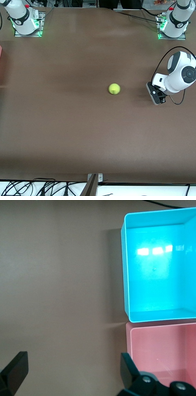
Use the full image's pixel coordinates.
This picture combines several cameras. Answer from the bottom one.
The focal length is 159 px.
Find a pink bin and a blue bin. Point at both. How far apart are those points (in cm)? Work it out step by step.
Pink bin: at (130, 335), depth ≈ 49.5 cm
Blue bin: at (125, 265), depth ≈ 50.8 cm
Gap across the image ≈ 22.1 cm
Depth gap = 50.8 − 49.5 = 1.3 cm
Straight-line distance = √(gap across the image² + depth gap²) = √(22.1² + 1.3²) = 22.1 cm
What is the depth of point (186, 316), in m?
0.489
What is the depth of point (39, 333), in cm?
59.7
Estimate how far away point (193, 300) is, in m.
0.529
